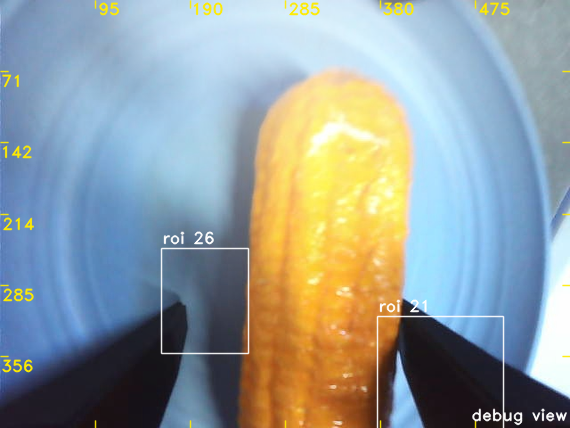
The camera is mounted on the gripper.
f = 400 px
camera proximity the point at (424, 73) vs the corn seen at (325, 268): corn seen at (325, 268)
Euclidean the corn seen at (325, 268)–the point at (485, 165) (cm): 13.2
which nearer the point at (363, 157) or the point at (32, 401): point at (32, 401)
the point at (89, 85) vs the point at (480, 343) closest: point at (89, 85)
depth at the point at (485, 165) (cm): 19.7
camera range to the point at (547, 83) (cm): 32.5
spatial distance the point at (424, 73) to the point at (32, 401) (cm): 18.1
